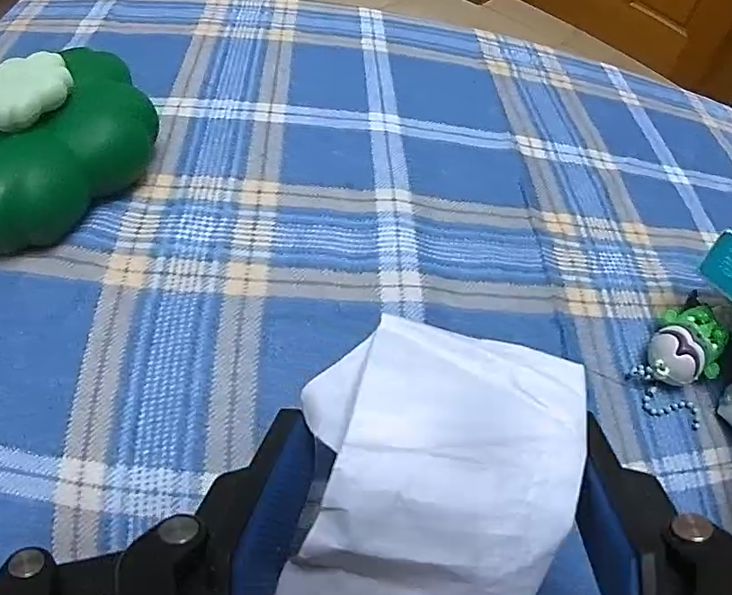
- Relative to the camera, is the crumpled white paper sheet located at (441, 486) nearer than the blue plaid tablecloth located at (270, 190)?
- Yes
- Is the surface at (479, 489) farther from the camera than the surface at (47, 512)?
- No
- From the camera's point of view, is the surface at (263, 122) or the surface at (440, 456) farther away?
- The surface at (263, 122)
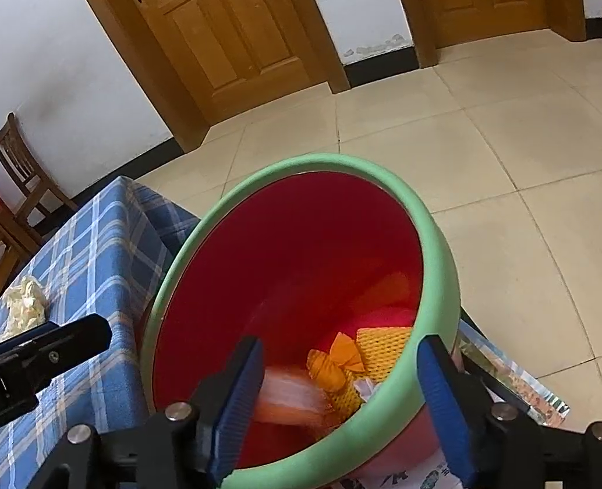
- Relative to the camera, is the surface at (205, 390) nearer than the surface at (576, 393)?
- Yes
- Is the surface at (502, 339) farther from the camera than the surface at (77, 203)?
- No
- From the camera's point of view, is the surface at (580, 107) or the surface at (388, 247) farther away?
- The surface at (580, 107)
